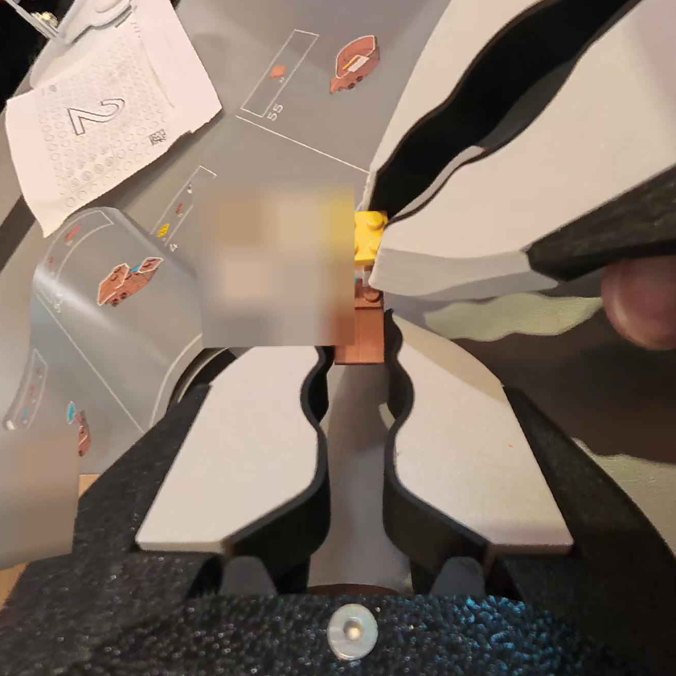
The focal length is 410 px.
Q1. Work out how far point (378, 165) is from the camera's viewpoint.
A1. The range from the camera to point (378, 165) is 10.9 cm.

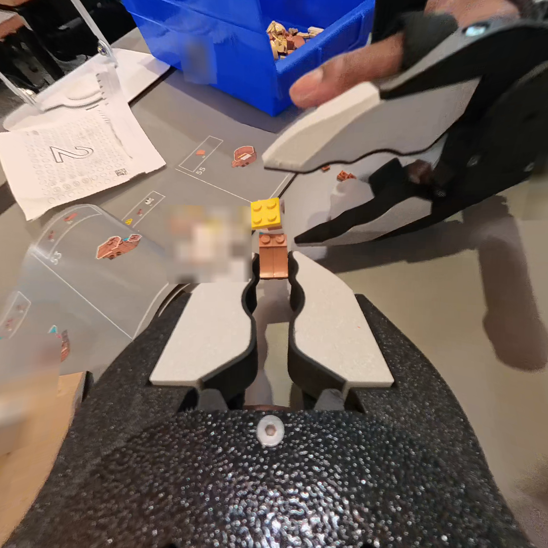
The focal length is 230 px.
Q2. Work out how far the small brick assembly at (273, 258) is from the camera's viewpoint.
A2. The range from the camera to the small brick assembly at (273, 258) is 12.7 cm.

